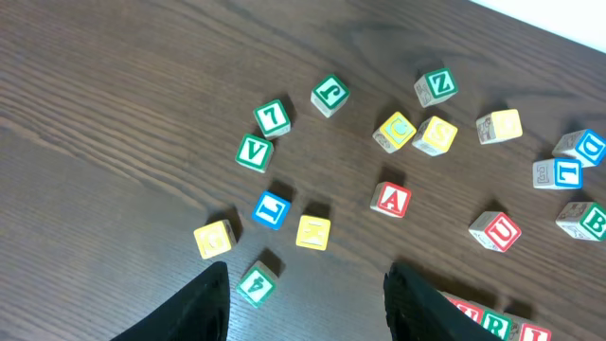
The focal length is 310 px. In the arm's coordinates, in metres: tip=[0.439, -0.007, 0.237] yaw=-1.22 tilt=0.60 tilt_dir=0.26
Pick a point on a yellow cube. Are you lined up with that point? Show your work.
Yellow cube: at (314, 226)
Where the gripper would land if lowered vertically: (290, 232)
Gap right in the image ≈ 0.023 m
Gap up in the image ≈ 0.008 m
Image right, in the arm's axes = (cos(yaw), sin(yaw)) = (cos(-1.22), sin(-1.22)) = (0.344, -0.939)
Image up, in the arm's axes = (-sin(yaw), cos(yaw)) = (0.939, 0.344)
Move = gap right × image right + gap up × image up = 0.023 × (0.344, -0.939) + 0.008 × (0.939, 0.344) = (0.015, -0.019) m
Goal = tip + move = (0.439, -0.007) + (0.015, -0.019) = (0.454, -0.026) m
Length of the move = √(0.015² + (-0.019)²) = 0.024 m
Lined up (within 0.02 m)? 0.024 ≥ 0.02, so no
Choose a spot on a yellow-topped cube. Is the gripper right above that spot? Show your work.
Yellow-topped cube: at (436, 134)
Where the gripper would land if lowered vertically: (290, 232)
Gap right in the image ≈ 0.151 m
Gap up in the image ≈ 0.103 m
Image right, in the arm's axes = (cos(yaw), sin(yaw)) = (cos(-1.22), sin(-1.22)) = (0.344, -0.939)
Image up, in the arm's axes = (-sin(yaw), cos(yaw)) = (0.939, 0.344)
Move = gap right × image right + gap up × image up = 0.151 × (0.344, -0.939) + 0.103 × (0.939, 0.344) = (0.149, -0.106) m
Goal = tip + move = (0.439, -0.007) + (0.149, -0.106) = (0.588, -0.113) m
Length of the move = √(0.149² + (-0.106)²) = 0.183 m
Lined up (within 0.02 m)? 0.183 ≥ 0.02, so no
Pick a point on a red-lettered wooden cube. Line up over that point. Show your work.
Red-lettered wooden cube: at (495, 231)
Where the gripper would land if lowered vertically: (290, 232)
Gap right in the image ≈ 0.209 m
Gap up in the image ≈ 0.003 m
Image right, in the arm's axes = (cos(yaw), sin(yaw)) = (cos(-1.22), sin(-1.22)) = (0.344, -0.939)
Image up, in the arm's axes = (-sin(yaw), cos(yaw)) = (0.939, 0.344)
Move = gap right × image right + gap up × image up = 0.209 × (0.344, -0.939) + 0.003 × (0.939, 0.344) = (0.075, -0.195) m
Goal = tip + move = (0.439, -0.007) + (0.075, -0.195) = (0.514, -0.202) m
Length of the move = √(0.075² + (-0.195)²) = 0.209 m
Lined up to begin with (within 0.02 m)? 0.209 ≥ 0.02, so no
